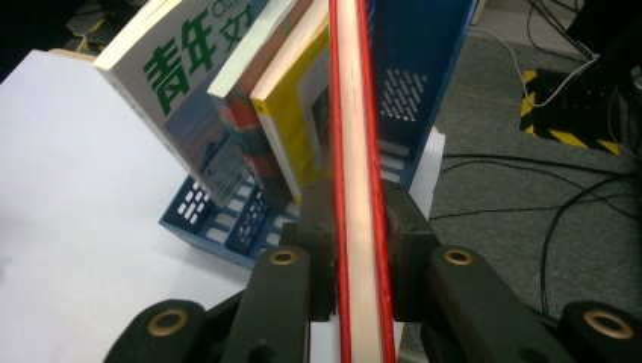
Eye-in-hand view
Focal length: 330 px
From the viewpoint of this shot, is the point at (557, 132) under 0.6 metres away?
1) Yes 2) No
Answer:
2)
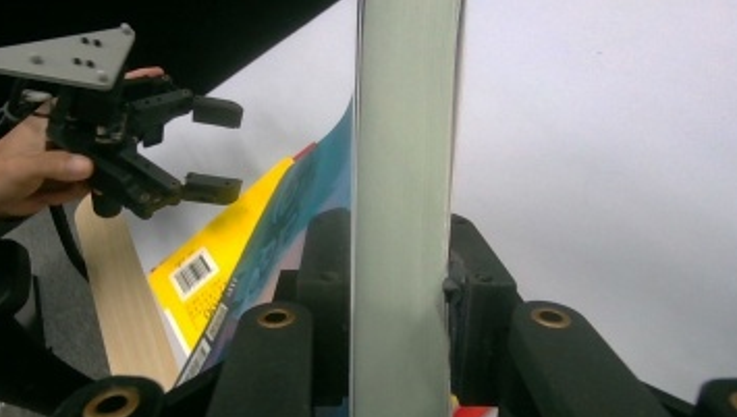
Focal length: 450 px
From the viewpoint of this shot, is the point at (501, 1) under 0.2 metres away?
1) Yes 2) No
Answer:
2)
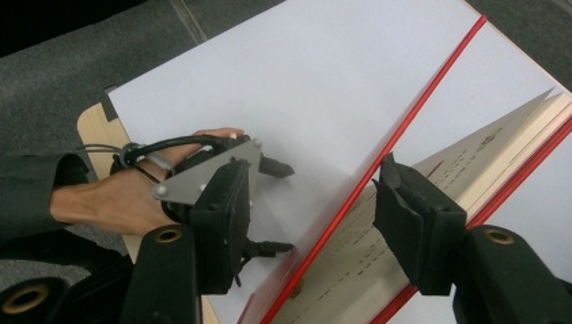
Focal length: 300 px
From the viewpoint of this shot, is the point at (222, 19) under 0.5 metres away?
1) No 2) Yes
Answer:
1)
